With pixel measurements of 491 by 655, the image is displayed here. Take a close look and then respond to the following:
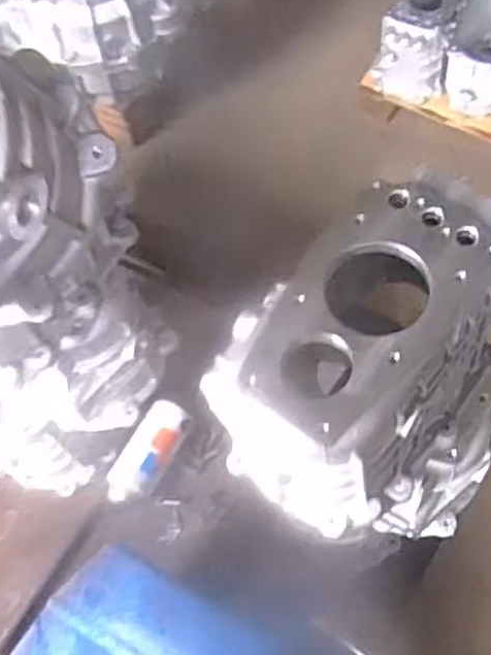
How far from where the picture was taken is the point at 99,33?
1598mm

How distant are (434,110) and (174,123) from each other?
0.587 meters

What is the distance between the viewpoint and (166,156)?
178.2 cm

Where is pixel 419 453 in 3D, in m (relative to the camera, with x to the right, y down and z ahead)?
(0.152, 0.110, 0.621)

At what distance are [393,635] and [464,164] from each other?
45.26 inches

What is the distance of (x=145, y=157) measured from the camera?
177.5 cm

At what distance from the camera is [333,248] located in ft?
1.875

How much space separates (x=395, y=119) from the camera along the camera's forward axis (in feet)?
5.794

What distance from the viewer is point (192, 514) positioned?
968mm

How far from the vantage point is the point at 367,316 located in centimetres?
54.4

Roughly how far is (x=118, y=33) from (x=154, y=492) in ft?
3.333

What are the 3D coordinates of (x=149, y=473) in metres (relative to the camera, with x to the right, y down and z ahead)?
(-0.124, 0.196, 0.969)

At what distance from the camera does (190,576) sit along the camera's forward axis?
37.18 inches

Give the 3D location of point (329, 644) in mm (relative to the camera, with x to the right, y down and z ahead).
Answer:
(105, 402, 880)

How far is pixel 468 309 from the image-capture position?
56.6cm
